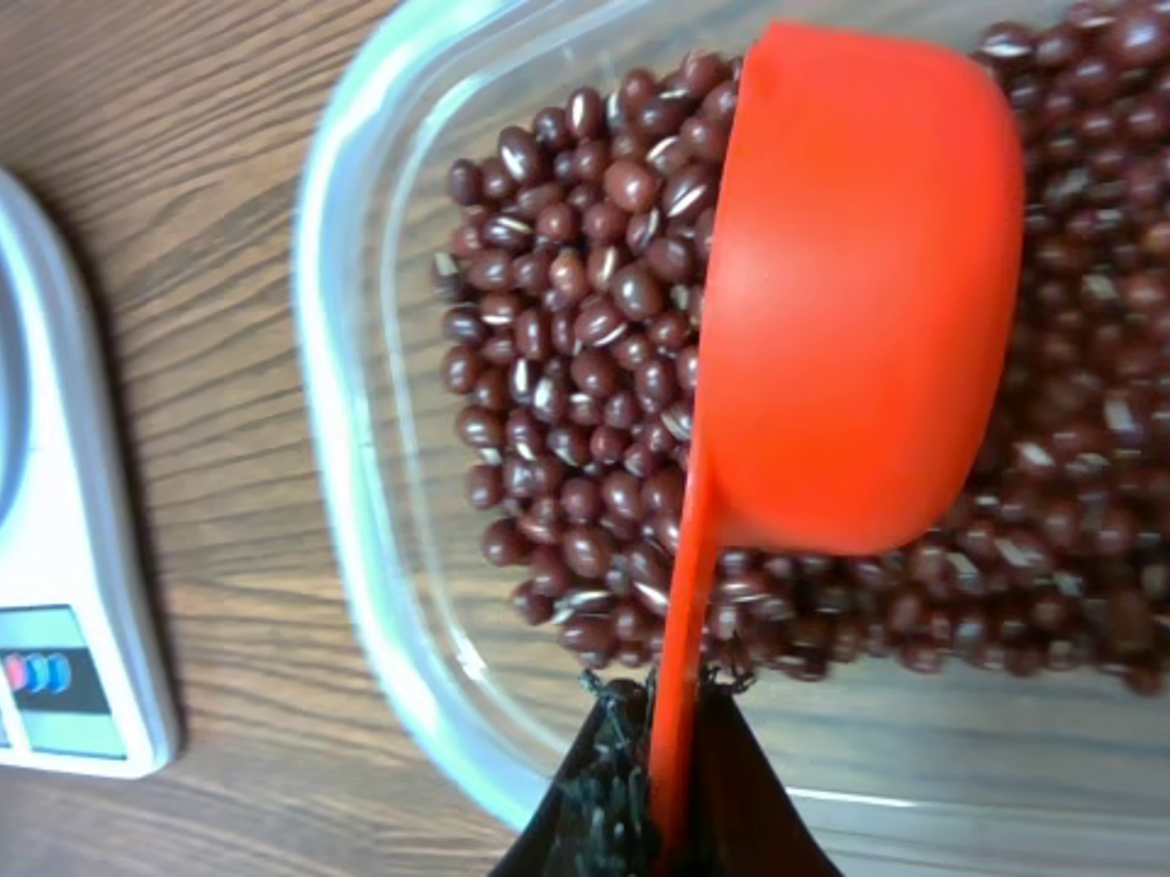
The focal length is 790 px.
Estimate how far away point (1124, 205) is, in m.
0.106
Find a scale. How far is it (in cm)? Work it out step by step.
Pixel: (40, 678)
Edges: (45, 218), (45, 768)
Size in the image = 768 − 218 = 550 px
Real size ≈ 19.2 cm
Distance = focal length × real size / size in the image = 790 × 19.2 / 550 = 27.6 cm
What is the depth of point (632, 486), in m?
0.130
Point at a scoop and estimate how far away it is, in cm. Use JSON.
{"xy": [883, 449], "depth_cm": 8.5}
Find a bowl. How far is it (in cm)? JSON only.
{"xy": [961, 771], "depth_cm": 15.2}
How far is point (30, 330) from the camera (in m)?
0.239
